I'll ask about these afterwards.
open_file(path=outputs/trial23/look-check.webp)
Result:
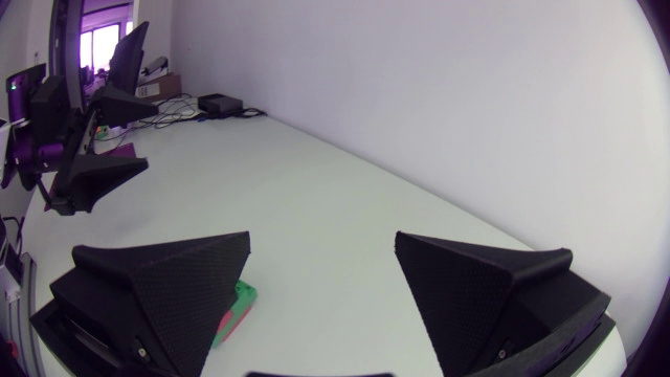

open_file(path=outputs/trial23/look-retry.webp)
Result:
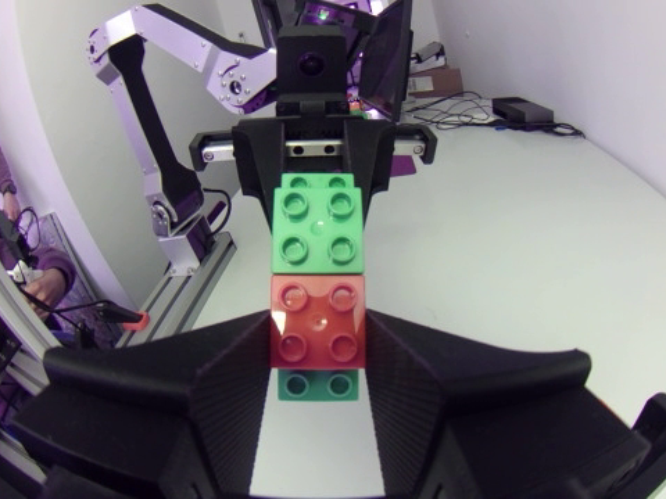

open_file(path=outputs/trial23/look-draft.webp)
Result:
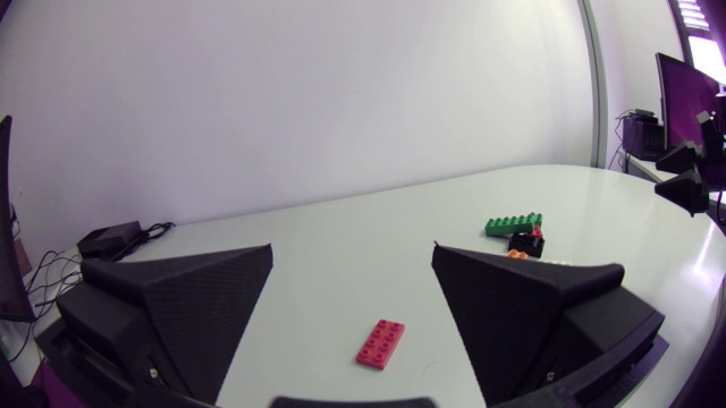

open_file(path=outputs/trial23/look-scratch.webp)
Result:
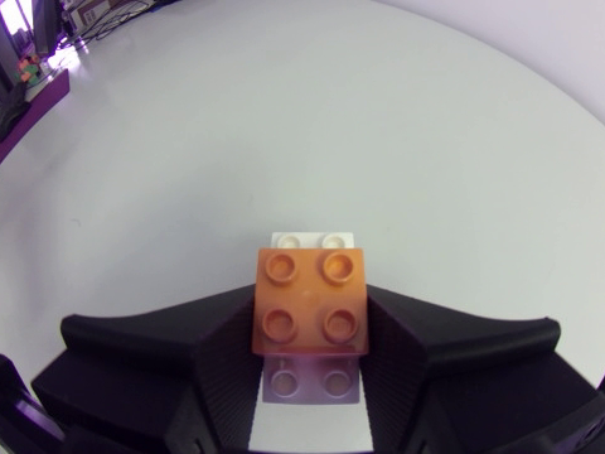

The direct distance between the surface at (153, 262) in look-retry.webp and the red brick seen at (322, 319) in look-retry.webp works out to 1600 millimetres.
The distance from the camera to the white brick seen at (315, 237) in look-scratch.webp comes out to 109 millimetres.
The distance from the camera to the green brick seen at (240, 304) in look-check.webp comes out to 239 millimetres.
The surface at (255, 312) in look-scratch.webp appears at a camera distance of 83 millimetres.
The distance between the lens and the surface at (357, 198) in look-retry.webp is 122 millimetres.
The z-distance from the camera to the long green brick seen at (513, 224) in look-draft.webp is 386 millimetres.
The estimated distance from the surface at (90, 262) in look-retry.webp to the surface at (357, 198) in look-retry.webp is 1538 millimetres.
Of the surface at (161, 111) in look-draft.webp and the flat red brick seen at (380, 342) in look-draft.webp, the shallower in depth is the flat red brick seen at (380, 342) in look-draft.webp.
